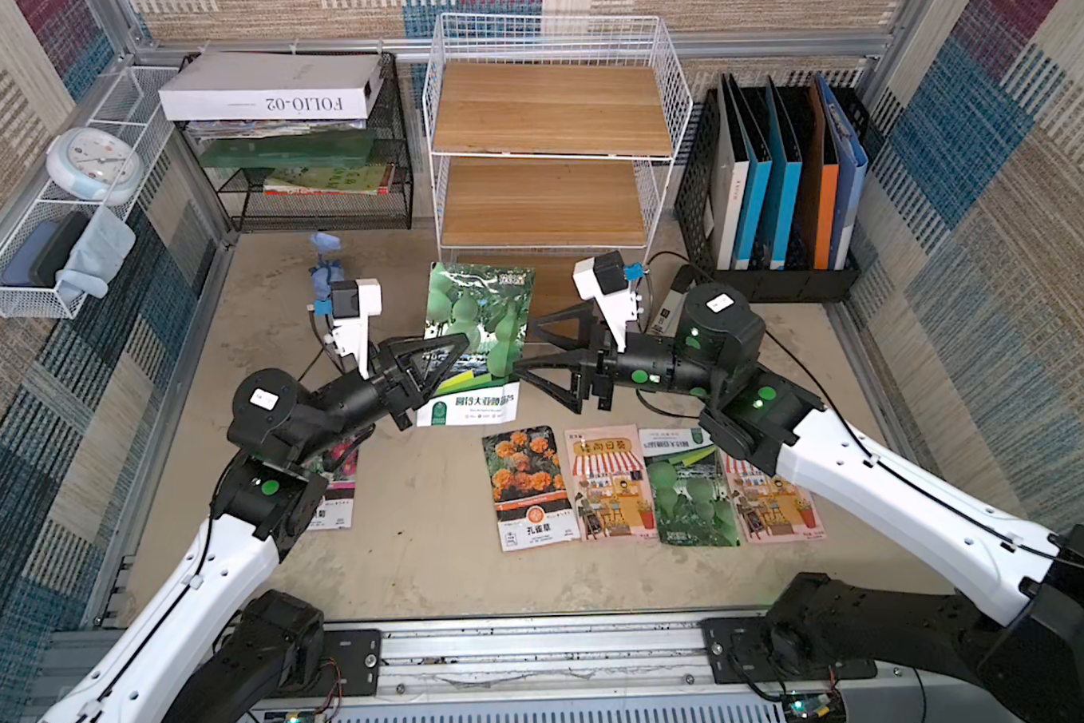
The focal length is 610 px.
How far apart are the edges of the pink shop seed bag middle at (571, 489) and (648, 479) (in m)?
0.12
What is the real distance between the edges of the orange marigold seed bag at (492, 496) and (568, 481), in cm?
11.5
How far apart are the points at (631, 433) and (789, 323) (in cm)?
37.0
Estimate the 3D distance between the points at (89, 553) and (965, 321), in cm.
127.5
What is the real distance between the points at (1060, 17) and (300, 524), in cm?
99.2
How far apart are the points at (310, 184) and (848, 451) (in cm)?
83.1
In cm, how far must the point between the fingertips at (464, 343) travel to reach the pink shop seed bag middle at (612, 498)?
40.4
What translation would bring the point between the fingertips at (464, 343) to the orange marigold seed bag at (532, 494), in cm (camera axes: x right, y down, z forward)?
8.6, 24.5, 24.6
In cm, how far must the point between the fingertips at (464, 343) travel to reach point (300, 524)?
22.9
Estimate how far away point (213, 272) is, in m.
1.22
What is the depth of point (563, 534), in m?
0.84
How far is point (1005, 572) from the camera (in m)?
0.42
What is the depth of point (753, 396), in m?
0.56
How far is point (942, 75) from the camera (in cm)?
88.3
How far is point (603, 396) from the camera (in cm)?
59.2
